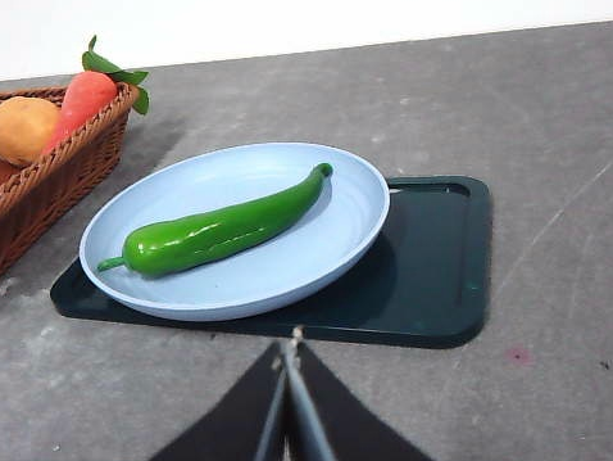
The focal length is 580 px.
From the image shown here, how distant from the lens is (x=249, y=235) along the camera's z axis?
36.7 centimetres

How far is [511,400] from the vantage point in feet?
0.85

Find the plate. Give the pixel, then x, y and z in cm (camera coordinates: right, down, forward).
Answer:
(349, 213), at (2.8, -1.1, 38.3)

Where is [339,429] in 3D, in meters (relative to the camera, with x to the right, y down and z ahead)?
(0.005, 0.031, 0.089)

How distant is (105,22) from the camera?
756mm

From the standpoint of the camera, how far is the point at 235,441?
85 millimetres

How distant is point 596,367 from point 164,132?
1.469 ft

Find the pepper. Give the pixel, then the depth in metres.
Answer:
(216,230), 0.356 metres

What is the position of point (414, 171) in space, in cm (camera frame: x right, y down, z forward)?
(8.1, -4.4, 43.9)

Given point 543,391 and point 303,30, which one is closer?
point 543,391

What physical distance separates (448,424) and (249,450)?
0.634ft

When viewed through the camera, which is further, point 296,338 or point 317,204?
point 317,204

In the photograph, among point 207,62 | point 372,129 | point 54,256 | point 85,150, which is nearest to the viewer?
point 54,256

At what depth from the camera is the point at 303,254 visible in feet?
1.19

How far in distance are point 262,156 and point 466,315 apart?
0.688 feet

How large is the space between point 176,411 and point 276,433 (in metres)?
0.19

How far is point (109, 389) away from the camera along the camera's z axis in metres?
0.30

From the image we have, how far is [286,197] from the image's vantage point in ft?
1.25

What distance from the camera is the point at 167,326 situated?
337mm
